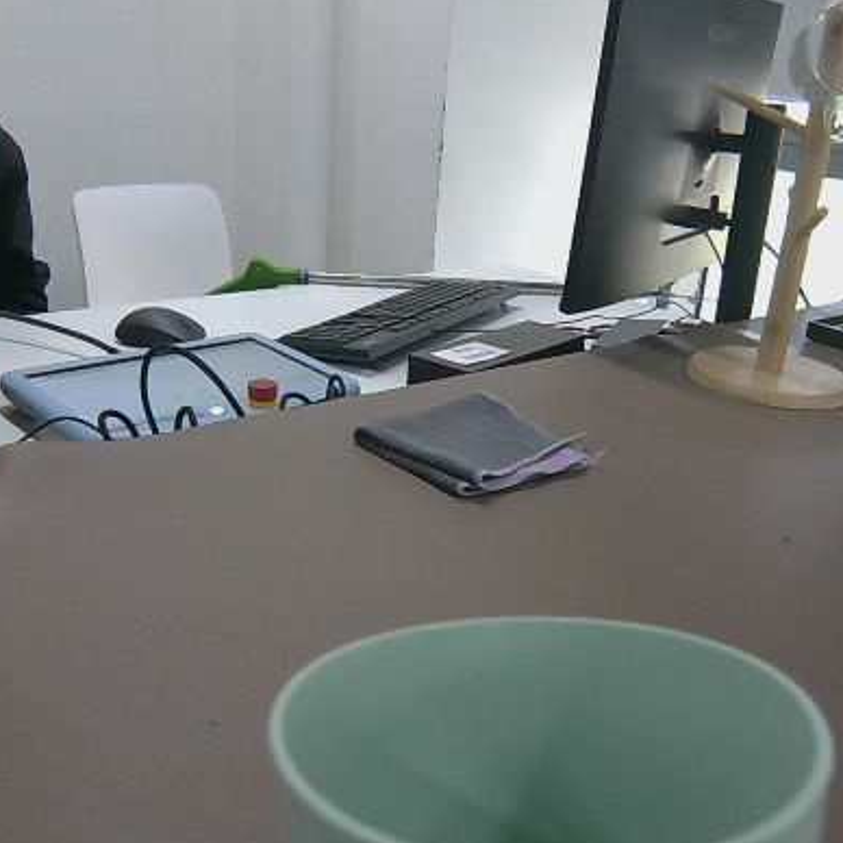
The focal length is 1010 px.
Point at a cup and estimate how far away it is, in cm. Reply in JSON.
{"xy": [550, 802], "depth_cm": 17.5}
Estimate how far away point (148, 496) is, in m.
0.603
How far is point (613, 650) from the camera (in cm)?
17.2
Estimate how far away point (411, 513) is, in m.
0.611
